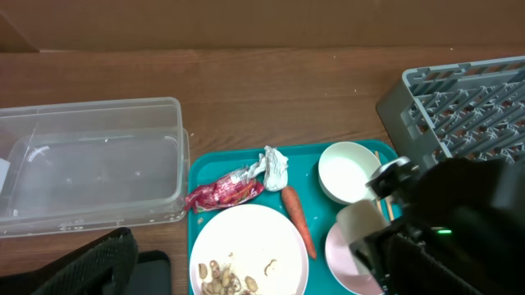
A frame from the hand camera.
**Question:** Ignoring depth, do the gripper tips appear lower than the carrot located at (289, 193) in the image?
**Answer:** Yes.

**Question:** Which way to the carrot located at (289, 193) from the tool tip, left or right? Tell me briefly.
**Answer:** Right, no doubt.

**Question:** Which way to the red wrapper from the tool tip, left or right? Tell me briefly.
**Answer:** Left, no doubt.

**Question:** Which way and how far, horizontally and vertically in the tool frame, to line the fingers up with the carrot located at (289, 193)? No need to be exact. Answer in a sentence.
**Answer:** It's 5 centimeters to the right and 21 centimeters down in the gripper's frame.

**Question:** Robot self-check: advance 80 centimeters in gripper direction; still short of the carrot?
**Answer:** no

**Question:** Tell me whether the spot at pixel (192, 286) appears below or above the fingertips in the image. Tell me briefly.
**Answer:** The spot at pixel (192, 286) appears below the fingertips in the image.

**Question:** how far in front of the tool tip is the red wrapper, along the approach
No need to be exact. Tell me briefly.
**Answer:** The red wrapper: 31 centimeters.

